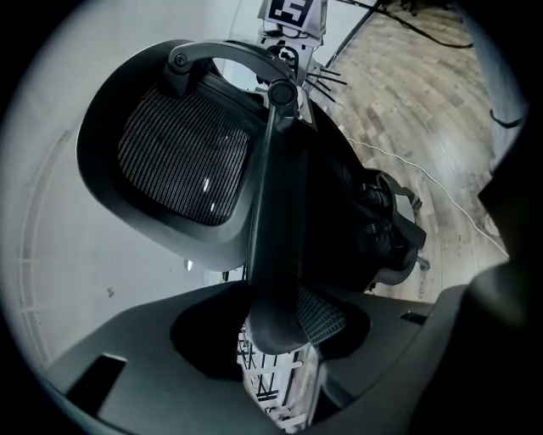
In camera coordinates, point (375, 161) has a depth of 0.85m.
As the crow flies, point (368, 123) to point (375, 161) is 0.45m.
Looking through the camera, point (353, 144) is about 1.10m away.
The camera is separated from point (368, 123) by 0.91m.
